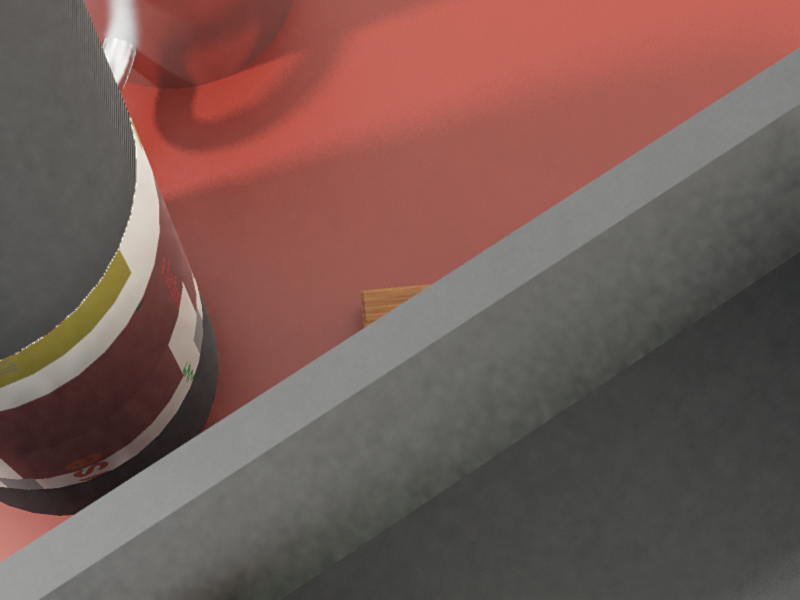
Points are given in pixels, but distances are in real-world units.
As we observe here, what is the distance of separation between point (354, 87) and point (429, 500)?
0.134 metres

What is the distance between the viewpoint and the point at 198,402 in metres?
0.471

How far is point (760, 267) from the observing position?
483mm

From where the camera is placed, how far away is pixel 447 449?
429 mm

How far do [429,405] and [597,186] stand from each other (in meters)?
0.068

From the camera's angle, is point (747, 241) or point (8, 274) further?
point (747, 241)

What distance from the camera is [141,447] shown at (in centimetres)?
44.6

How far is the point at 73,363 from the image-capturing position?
36.1cm

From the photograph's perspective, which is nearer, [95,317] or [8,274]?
[8,274]

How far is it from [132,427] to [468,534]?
0.353 feet

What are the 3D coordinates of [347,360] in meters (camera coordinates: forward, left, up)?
(0.320, 0.010, -0.012)

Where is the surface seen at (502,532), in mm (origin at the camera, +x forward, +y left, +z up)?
(478, -29, -67)

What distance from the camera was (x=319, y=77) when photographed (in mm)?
525

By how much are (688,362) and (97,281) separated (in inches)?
8.39

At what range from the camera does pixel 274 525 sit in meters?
0.379

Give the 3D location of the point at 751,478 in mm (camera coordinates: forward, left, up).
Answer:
(482, -102, -52)

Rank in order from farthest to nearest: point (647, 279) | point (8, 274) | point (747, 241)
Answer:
point (747, 241)
point (647, 279)
point (8, 274)

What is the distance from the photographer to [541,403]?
456 millimetres

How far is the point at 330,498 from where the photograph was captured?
0.391 metres

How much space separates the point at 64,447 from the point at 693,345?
0.191 meters

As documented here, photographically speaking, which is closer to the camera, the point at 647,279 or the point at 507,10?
the point at 647,279

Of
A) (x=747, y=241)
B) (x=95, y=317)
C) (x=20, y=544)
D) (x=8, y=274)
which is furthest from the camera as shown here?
(x=20, y=544)

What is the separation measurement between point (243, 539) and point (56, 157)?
0.116 metres
